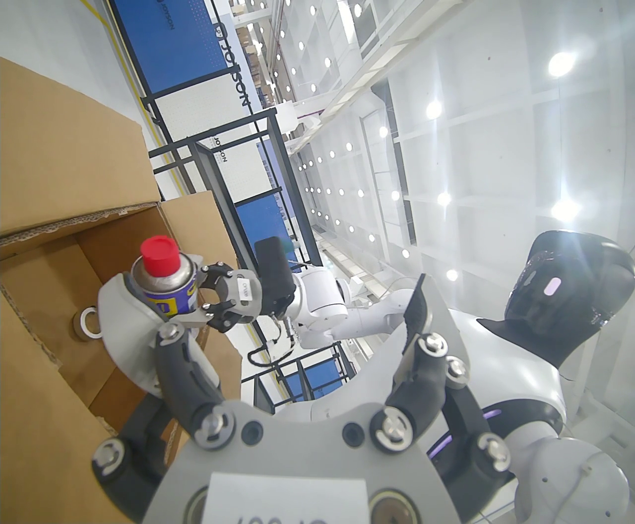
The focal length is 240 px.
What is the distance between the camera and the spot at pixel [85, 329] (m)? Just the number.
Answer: 0.33
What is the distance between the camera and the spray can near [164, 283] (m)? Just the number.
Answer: 0.24
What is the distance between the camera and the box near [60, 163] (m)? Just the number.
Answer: 0.18
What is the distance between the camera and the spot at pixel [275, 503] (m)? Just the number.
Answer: 0.04
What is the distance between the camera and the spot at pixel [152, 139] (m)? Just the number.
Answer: 2.42
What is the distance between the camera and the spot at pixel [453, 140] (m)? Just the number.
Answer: 4.29
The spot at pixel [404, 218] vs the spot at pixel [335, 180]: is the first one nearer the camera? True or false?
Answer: true
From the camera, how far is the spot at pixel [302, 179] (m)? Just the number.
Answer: 7.86
